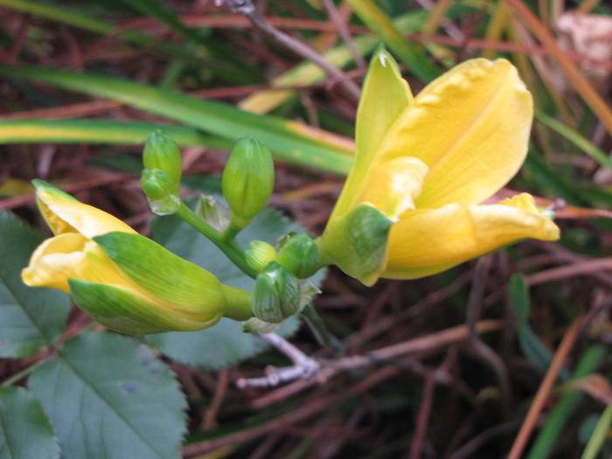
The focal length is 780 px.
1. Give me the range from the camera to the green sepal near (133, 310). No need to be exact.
Approx. 19 centimeters
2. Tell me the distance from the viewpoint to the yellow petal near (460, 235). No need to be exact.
Approx. 19 centimeters
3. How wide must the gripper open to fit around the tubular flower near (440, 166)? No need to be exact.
Approx. 6 centimeters
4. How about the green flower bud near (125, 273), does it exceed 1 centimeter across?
Yep
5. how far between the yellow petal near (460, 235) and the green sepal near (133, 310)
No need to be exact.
Approx. 8 centimeters
